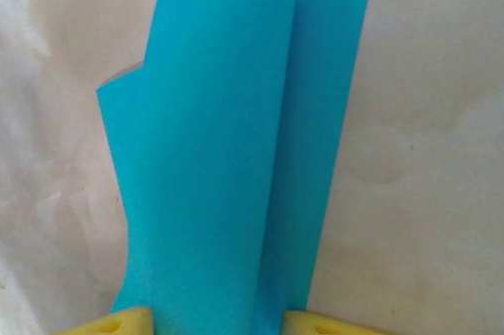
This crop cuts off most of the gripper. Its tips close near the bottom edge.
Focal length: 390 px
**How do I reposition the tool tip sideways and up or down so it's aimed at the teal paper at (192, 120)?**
left by 0.7 cm; up by 4.6 cm

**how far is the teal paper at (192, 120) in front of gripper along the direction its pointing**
~1.5 cm

